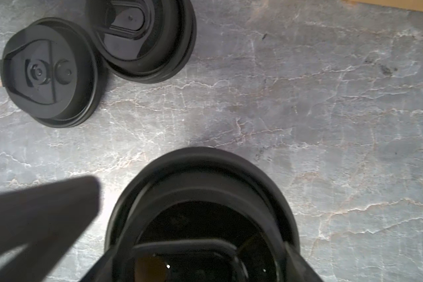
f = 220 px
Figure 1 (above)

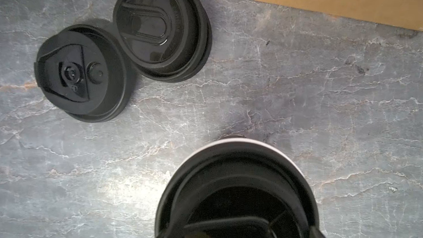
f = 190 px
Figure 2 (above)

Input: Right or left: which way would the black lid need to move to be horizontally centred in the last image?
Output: right
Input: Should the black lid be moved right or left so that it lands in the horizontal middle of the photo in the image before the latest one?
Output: right
